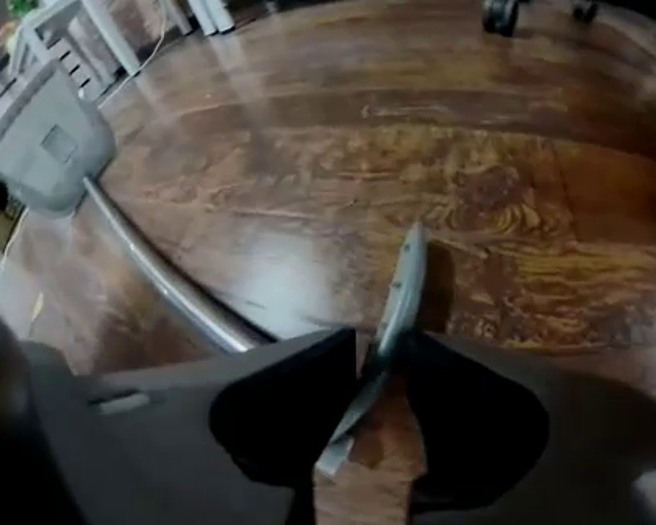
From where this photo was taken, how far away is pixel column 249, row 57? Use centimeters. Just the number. 37.6
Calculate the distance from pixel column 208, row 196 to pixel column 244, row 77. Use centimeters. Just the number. 26.6
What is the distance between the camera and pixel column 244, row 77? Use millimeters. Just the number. 325
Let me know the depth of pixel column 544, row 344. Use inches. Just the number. 3.7
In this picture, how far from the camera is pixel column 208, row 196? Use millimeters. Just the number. 219
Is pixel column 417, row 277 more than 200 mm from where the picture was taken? No
